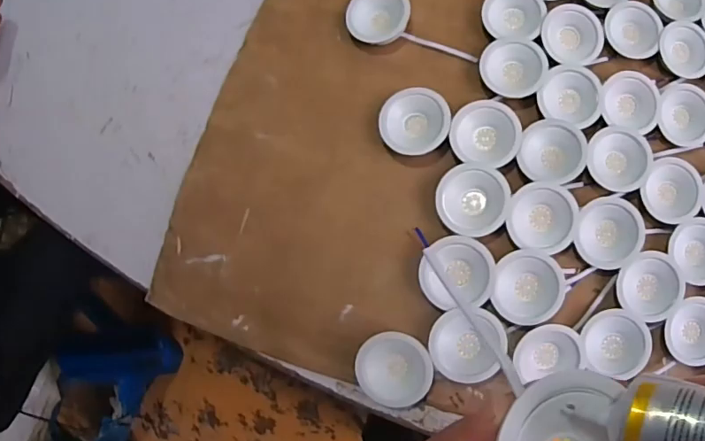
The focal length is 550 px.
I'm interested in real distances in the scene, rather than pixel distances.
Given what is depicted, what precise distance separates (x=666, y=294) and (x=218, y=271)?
1.531ft

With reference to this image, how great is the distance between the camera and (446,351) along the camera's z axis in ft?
1.662

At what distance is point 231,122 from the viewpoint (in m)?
0.603

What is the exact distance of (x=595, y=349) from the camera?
48.4 centimetres

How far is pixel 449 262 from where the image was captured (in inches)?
20.52

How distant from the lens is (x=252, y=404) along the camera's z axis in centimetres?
130.7

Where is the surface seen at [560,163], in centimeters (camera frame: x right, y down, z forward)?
(20.9, -5.7, 52.1)

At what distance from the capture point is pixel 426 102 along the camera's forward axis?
1.776 feet

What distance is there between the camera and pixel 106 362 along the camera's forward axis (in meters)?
1.121

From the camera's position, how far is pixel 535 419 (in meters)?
0.190

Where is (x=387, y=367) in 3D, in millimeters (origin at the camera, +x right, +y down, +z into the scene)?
(29, 140, 509)

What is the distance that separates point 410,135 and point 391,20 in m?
0.133

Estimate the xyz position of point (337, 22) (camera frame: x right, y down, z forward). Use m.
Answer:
(-0.024, -0.227, 0.606)

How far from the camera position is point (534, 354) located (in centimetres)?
49.5
